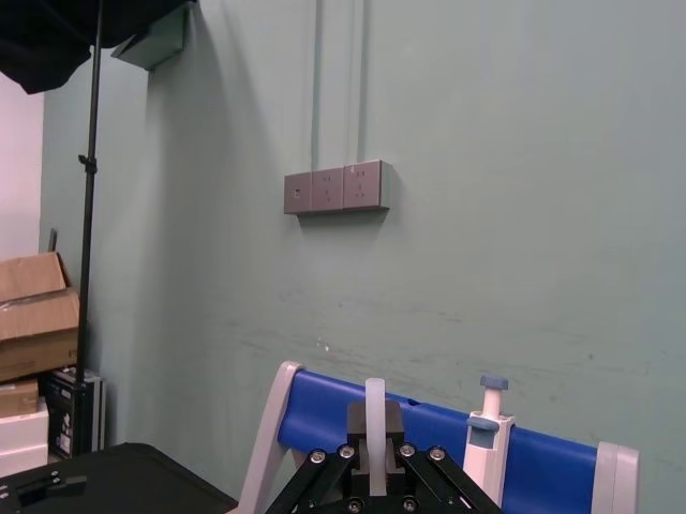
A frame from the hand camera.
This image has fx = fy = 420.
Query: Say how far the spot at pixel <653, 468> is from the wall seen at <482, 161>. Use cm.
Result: They're about 48.9 cm apart.
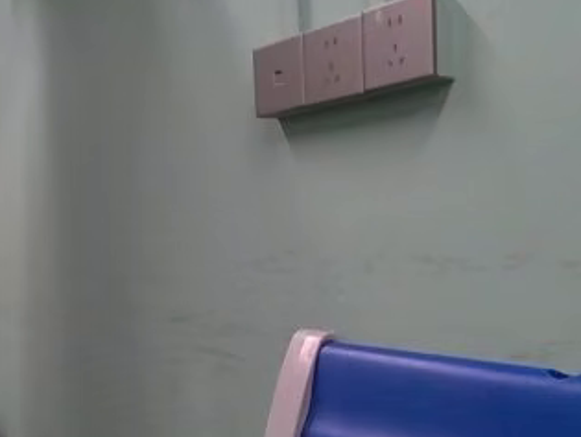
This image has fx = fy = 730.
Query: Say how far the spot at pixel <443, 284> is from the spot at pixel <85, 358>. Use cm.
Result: They're about 79.7 cm apart.
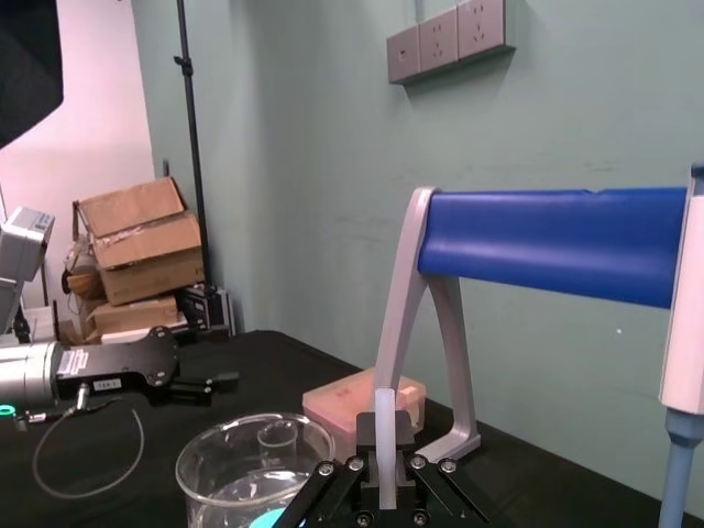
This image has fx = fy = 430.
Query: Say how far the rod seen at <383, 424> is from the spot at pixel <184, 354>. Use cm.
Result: They're about 69.7 cm apart.
